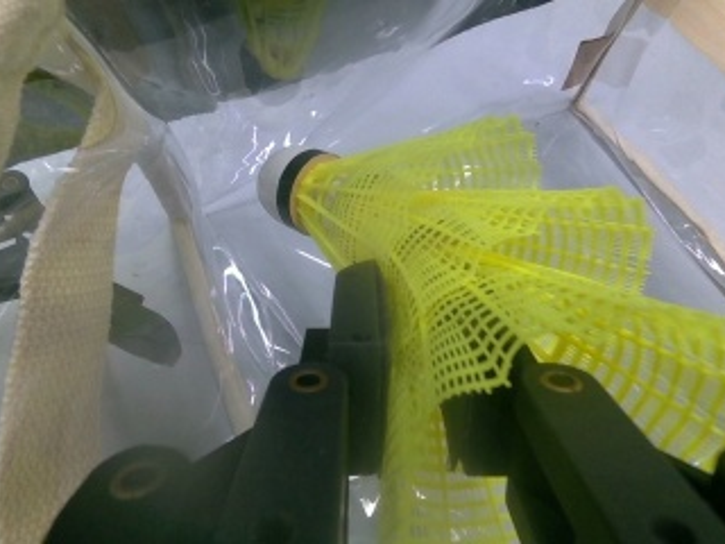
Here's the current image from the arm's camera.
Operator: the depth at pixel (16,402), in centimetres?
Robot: 9.3 cm
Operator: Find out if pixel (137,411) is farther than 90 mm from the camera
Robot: Yes
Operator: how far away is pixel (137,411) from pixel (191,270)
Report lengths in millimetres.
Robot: 67 mm
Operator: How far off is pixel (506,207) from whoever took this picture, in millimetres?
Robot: 123 mm
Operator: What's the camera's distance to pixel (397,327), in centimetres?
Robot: 9.3 cm
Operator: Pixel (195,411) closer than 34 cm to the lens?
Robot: Yes
